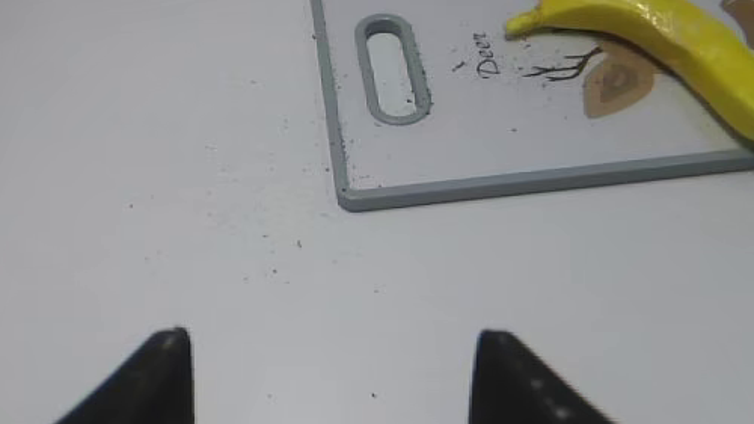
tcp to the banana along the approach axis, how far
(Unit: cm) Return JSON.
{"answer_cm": 38.4}
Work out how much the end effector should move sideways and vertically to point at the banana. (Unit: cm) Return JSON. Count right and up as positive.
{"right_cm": 20.1, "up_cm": 0.6}
